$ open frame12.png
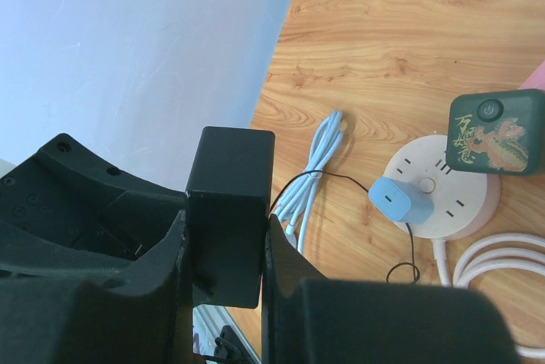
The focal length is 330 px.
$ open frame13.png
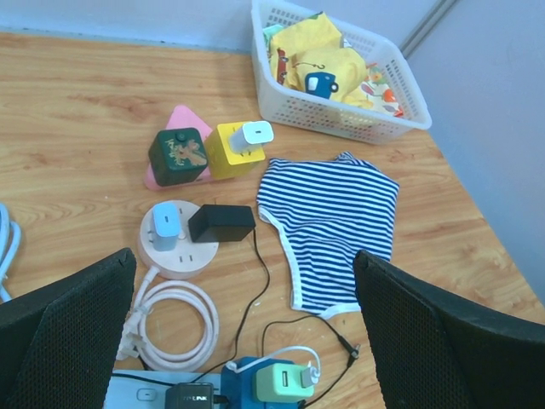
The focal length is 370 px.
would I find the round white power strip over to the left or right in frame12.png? Right.
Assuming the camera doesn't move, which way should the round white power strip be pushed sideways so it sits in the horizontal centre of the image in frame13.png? Right.
